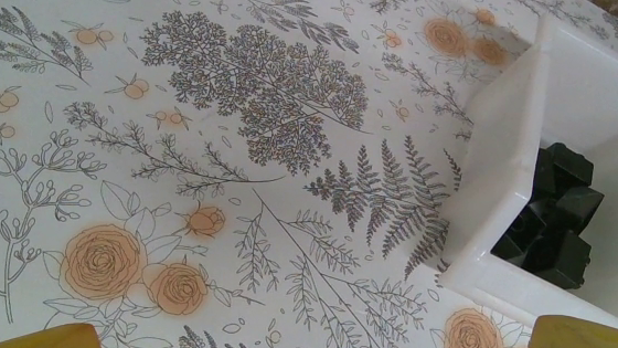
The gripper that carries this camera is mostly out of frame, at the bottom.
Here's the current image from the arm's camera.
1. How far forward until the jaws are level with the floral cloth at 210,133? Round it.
Approximately 18 cm
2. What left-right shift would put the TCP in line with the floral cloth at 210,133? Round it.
6 cm left
